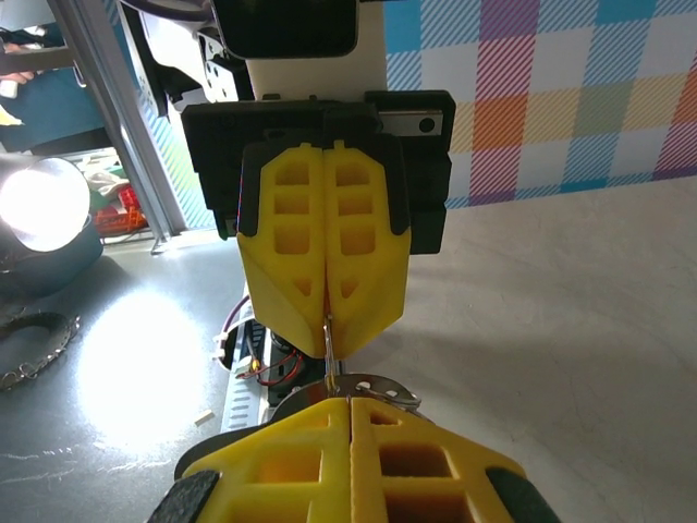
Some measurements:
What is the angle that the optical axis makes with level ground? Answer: 37 degrees
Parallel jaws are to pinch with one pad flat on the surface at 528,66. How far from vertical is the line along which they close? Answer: 90 degrees
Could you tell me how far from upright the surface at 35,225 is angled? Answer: 2 degrees
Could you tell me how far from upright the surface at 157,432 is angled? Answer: 90 degrees
